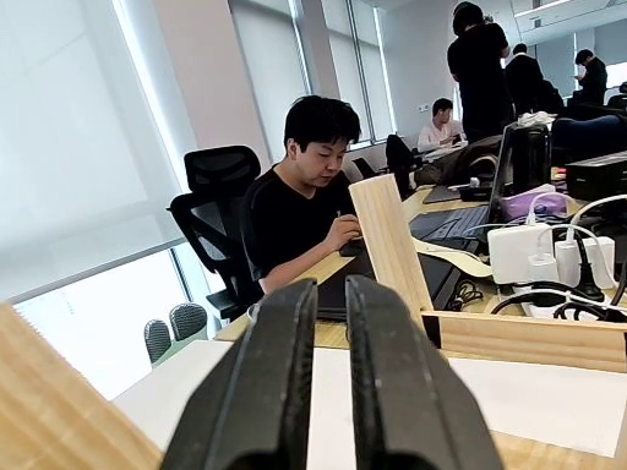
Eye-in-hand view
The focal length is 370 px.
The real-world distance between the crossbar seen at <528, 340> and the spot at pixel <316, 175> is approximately 0.956 meters.
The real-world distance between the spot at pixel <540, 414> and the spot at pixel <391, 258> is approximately 0.217 meters.
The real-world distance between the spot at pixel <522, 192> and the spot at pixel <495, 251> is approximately 0.532 meters.
